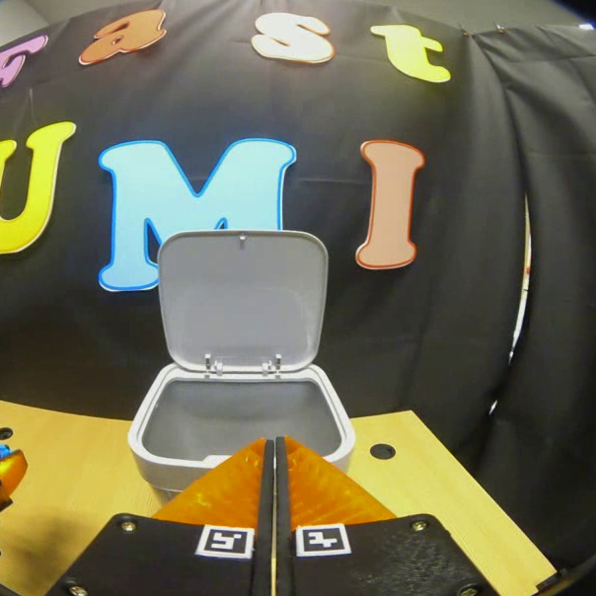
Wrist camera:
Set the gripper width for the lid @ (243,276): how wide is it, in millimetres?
190 millimetres
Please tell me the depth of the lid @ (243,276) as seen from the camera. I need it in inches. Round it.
14 inches
